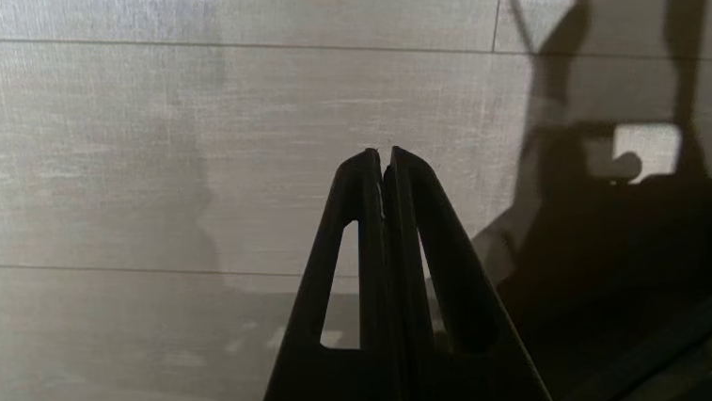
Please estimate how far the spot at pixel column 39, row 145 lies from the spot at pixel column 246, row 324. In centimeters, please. 23.0 cm
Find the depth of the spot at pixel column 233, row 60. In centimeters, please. 45.7 cm
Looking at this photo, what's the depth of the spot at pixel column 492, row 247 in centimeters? 52.3 cm
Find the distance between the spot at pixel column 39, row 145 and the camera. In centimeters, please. 47.9 cm
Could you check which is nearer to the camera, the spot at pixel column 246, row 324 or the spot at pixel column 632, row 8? the spot at pixel column 632, row 8
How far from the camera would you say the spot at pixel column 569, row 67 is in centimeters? 46.6 cm
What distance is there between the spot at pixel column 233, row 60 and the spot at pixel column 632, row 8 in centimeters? 29.4 cm
